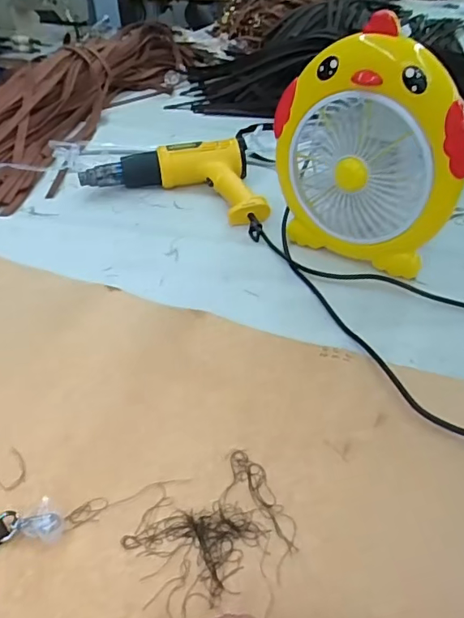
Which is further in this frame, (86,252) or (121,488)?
(86,252)

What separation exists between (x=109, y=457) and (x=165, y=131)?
2.640 ft

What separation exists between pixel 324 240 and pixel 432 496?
38.3cm

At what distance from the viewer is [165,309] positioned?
627 millimetres

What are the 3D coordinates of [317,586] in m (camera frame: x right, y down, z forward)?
(0.063, 0.205, 0.384)

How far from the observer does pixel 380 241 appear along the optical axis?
2.104 ft

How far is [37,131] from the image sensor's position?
1020mm

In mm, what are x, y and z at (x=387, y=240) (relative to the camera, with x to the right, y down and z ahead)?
(192, -84, 635)

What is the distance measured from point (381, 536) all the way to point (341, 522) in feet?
0.106

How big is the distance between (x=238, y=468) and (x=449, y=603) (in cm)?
18.7

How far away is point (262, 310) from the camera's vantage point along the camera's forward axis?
63.5cm

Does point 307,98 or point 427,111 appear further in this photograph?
point 307,98

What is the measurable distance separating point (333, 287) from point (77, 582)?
1.384ft

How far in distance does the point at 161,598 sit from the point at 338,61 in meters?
0.552

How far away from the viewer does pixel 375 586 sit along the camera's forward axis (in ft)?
1.252

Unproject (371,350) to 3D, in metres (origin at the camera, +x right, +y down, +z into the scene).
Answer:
(0.150, 0.044, 0.555)

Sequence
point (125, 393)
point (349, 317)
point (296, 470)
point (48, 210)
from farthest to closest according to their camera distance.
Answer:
point (48, 210) → point (349, 317) → point (125, 393) → point (296, 470)

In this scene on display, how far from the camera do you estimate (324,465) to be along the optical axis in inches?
18.03

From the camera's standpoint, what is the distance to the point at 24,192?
87.5cm

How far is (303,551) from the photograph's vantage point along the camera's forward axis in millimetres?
403

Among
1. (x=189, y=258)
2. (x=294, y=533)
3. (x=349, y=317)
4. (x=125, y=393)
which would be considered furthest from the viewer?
(x=189, y=258)

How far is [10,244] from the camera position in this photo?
76.9cm

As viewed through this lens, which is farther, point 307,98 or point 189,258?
point 189,258
